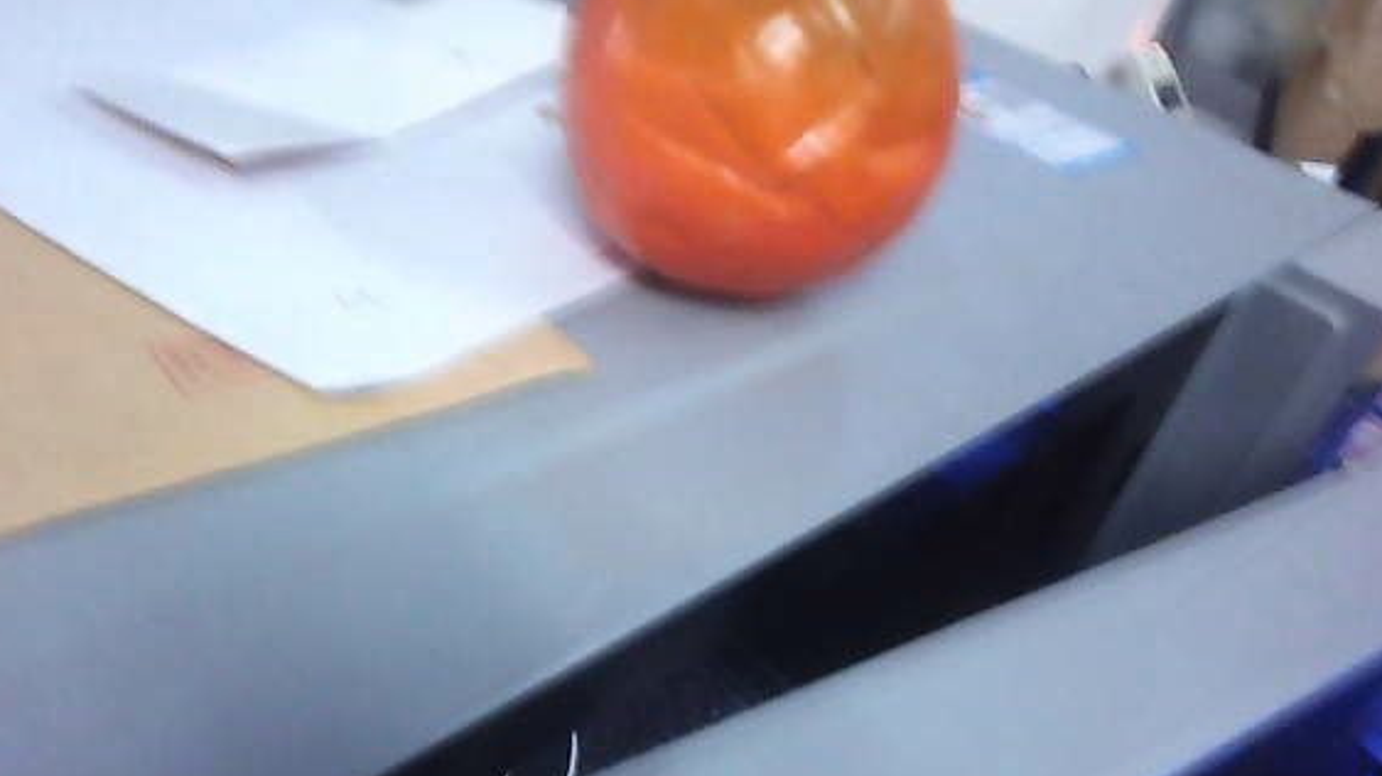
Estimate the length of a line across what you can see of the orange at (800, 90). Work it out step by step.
True size ≈ 7.0 cm
Endpoints: (565, 90), (958, 90)
Apparent size = 958 - 565 = 393 px
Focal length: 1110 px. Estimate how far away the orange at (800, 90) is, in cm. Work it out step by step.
Depth = focal length · true size / apparent size = 1110 · 7.0 / 393 = 19.8 cm
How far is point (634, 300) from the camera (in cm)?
21.9
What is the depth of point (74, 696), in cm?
13.1
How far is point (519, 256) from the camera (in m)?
0.22
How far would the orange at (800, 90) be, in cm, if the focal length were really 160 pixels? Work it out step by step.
Depth = focal length · true size / apparent size = 160 · 7.0 / 393 = 2.8 cm
